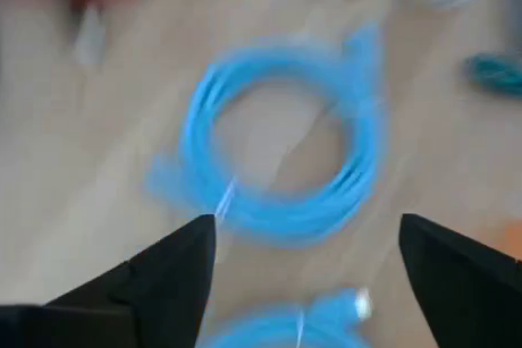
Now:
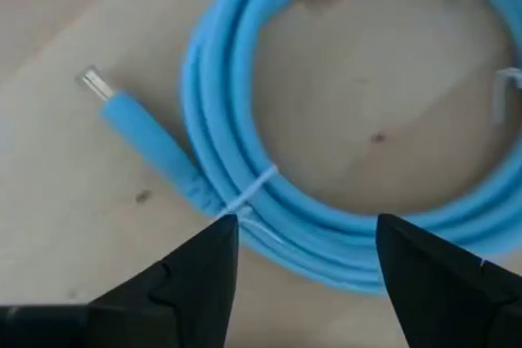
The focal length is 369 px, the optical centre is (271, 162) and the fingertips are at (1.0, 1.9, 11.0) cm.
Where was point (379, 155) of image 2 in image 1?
[289, 163]
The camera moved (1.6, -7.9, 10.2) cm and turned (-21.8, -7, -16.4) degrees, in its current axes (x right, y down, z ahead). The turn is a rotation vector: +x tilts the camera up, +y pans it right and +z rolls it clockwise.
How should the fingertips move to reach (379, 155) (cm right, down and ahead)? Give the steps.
Match in image 1: (289, 163)
Lens distortion: small
Without the rotation = (289, 163) rotated by (21.8, 7, 16.4) degrees = (358, 29)
Disparity in y = 29 − 155 = -126 px
Pixels from centre = 29 − 162 = -133 px
Depth = (focal length × move down − pixels from centre × move ahead) / disparity = (369 × (-7.9) − (-133) × 10.2) / (-126) = (-2915.1 − (-1356.6)) / (-126) = -1558.5 / (-126) = 12.4 cm
Right of the camera = (x − centre x) × depth / focal length = (379 − 271) × 12.4 / 369 = 3.6 cm
Down from the camera = (y − centre y) × depth / focal length = (155 − 162) × 12.4 / 369 = -0.2 cm
From the fingertips = (right, down, depth) − fingertips = (3.6, -0.2, 12.4) − (1.0, 1.9, 11.0) = (2.6, -2.1, 1.4) cm
Between the fingers? no
